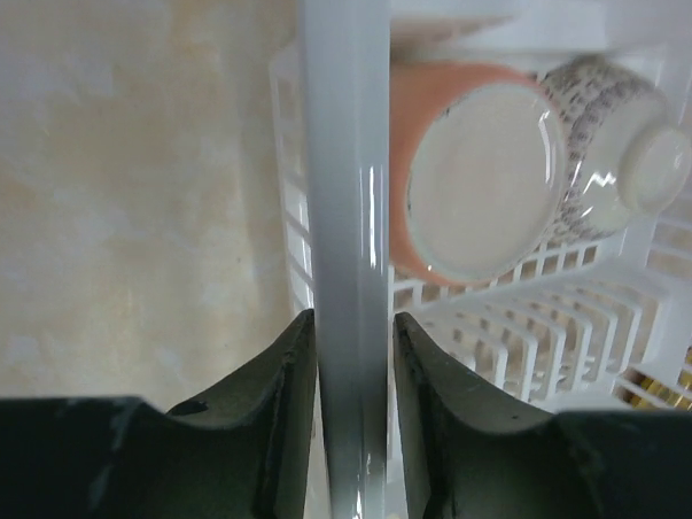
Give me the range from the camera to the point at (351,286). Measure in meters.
0.10
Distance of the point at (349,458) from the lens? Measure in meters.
0.12
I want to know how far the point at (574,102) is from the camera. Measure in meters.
0.24
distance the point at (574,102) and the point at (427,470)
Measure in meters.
0.24
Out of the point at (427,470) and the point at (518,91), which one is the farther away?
point at (518,91)
